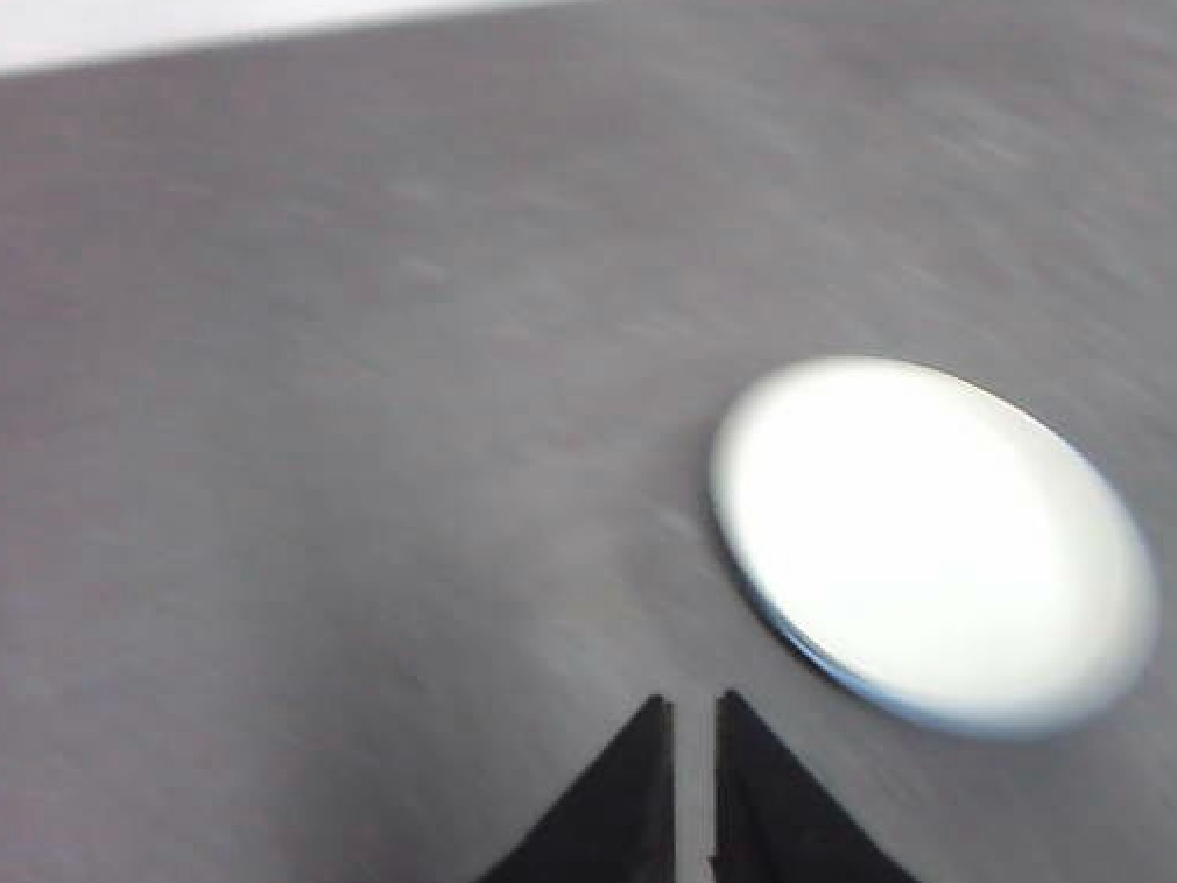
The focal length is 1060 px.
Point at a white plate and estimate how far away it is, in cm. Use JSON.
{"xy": [931, 534], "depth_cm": 53.8}
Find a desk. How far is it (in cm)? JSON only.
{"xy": [285, 425], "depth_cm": 55.5}
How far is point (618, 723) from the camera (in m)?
0.466
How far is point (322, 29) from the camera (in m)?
0.781
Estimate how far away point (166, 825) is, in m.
0.423
